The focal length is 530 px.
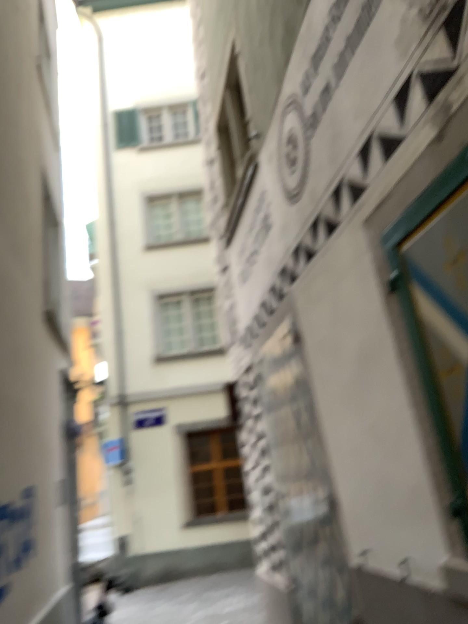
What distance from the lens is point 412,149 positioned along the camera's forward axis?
7.36ft

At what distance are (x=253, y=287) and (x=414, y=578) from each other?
9.35ft

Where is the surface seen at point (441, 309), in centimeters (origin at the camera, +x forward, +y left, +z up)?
(215, -84, 0)

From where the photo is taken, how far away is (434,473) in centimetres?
232

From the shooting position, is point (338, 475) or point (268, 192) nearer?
point (338, 475)

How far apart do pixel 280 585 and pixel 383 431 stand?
8.85 ft

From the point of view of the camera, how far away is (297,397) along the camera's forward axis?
13.1ft

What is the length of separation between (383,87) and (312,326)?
1.66 m

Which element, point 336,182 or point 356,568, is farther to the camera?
point 356,568

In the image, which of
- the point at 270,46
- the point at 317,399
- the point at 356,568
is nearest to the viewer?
the point at 356,568

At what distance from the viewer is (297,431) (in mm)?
4078

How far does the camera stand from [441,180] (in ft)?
6.81

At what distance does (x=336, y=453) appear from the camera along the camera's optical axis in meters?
3.36

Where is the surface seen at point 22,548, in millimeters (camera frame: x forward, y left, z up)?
(3809, 1534, -1716)

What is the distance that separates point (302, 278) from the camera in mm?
3758

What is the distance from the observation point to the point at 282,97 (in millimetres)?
3727

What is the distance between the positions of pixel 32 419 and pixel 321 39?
366 cm

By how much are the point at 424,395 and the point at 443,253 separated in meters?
0.65

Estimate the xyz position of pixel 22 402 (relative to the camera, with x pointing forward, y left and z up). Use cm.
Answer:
(428, 173, -74)

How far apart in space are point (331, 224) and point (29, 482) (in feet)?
10.2

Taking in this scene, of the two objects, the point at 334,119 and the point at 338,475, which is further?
the point at 338,475

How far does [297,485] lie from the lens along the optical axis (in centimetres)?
416

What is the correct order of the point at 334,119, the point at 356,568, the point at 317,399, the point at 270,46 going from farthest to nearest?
the point at 270,46
the point at 317,399
the point at 356,568
the point at 334,119
